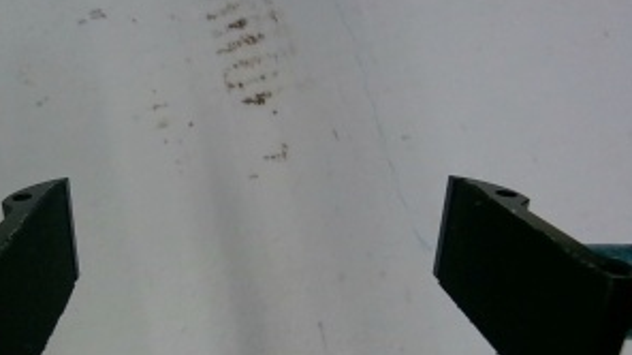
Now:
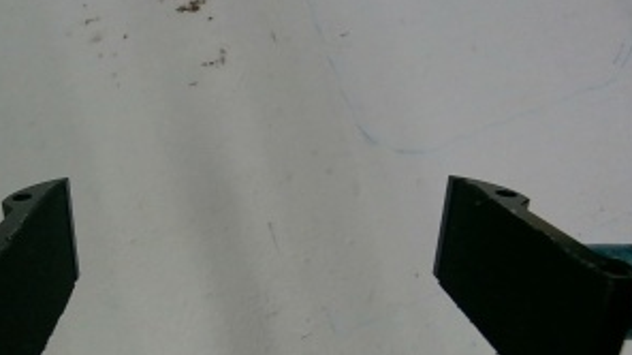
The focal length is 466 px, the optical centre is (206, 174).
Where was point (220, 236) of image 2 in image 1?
[270, 331]
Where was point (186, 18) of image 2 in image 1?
[252, 110]
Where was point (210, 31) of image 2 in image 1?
[274, 124]
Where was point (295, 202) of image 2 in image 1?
[347, 303]
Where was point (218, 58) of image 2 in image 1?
[280, 153]
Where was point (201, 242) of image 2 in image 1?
[251, 336]
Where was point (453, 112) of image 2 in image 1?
hidden
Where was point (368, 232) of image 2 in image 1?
[417, 339]
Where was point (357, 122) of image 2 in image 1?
[413, 227]
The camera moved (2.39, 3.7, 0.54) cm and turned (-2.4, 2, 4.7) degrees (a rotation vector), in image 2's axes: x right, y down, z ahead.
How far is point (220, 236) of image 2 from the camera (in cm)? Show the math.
Match in image 1: (270, 331)
Lens distortion: small
Corrected for the turn = (270, 331) rotated by (2.4, -2, -4.7) degrees = (264, 304)
Disparity in y = 304 - 236 = 68 px
Pixels from centre = 304 - 174 = 130 px
Depth = (focal length × move down - pixels from centre × move ahead) / disparity = (466 × 3.7 - 130 × 0.54) / 68 = (1724.2 - 70.2) / 68 = 1654 / 68 = 24.3 cm
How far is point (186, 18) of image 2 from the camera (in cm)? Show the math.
Match in image 1: (252, 110)
Lens distortion: small
Corrected for the turn = (252, 110) rotated by (2.4, -2, -4.7) degrees = (230, 87)
Disparity in y = 87 - 18 = 69 px
Pixels from centre = 87 - 174 = -87 px
Depth = (focal length × move down - pixels from centre × move ahead) / disparity = (466 × 3.7 - (-87) × 0.54) / 69 = (1724.2 - (-46.98)) / 69 = 1771.18 / 69 = 25.7 cm
